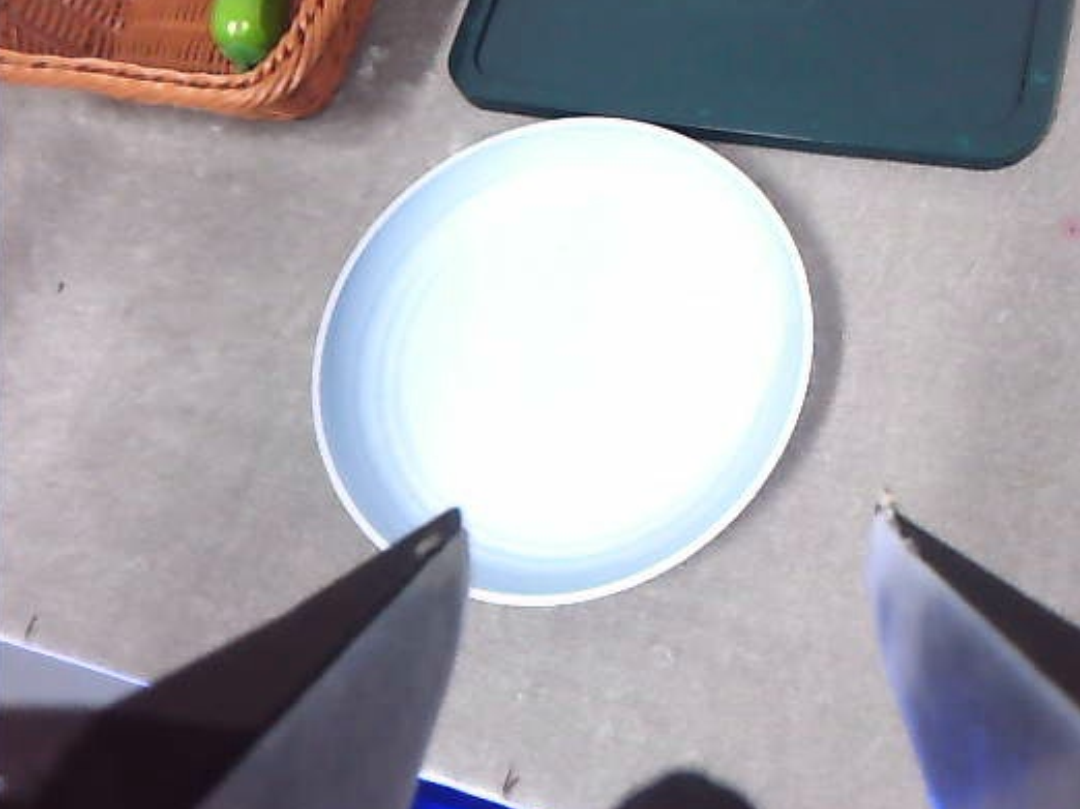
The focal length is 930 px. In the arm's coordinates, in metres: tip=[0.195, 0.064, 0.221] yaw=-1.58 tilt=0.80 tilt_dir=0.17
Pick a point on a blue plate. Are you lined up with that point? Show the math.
Blue plate: at (567, 356)
Spot straight below the gripper: (768, 671)
Offset right in the picture ≈ -0.078 m
Offset up in the picture ≈ 0.122 m
Picture right, in the arm's axes = (cos(yaw), sin(yaw)) = (cos(-1.58), sin(-1.58)) = (-0.009, -1.000)
Picture up, in the arm's axes = (-sin(yaw), cos(yaw)) = (1.000, -0.009)
Move = offset right * picture right + offset up * picture up = -0.078 * (-0.009, -1.000) + 0.122 * (1.000, -0.009) = (0.123, 0.077) m
New position = tip + move = (0.195, 0.064) + (0.123, 0.077) = (0.318, 0.141) m
Distance to move = sqrt(0.123^2 + 0.077^2) = 0.145 m
Lined up (within 0.02 m)? 0.145 >= 0.02, so no
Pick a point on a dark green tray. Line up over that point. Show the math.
Dark green tray: at (774, 7)
Spot straight below the gripper: (768, 671)
Offset right in the picture ≈ 0.012 m
Offset up in the picture ≈ 0.279 m
Picture right, in the arm's axes = (cos(yaw), sin(yaw)) = (cos(-1.58), sin(-1.58)) = (-0.009, -1.000)
Picture up, in the arm's axes = (-sin(yaw), cos(yaw)) = (1.000, -0.009)
Move = offset right * picture right + offset up * picture up = 0.012 * (-0.009, -1.000) + 0.279 * (1.000, -0.009) = (0.279, -0.015) m
New position = tip + move = (0.195, 0.064) + (0.279, -0.015) = (0.474, 0.049) m
Distance to move = sqrt(0.279^2 + (-0.015)^2) = 0.279 m
Lined up before the move (within 0.02 m)? 0.279 >= 0.02, so no
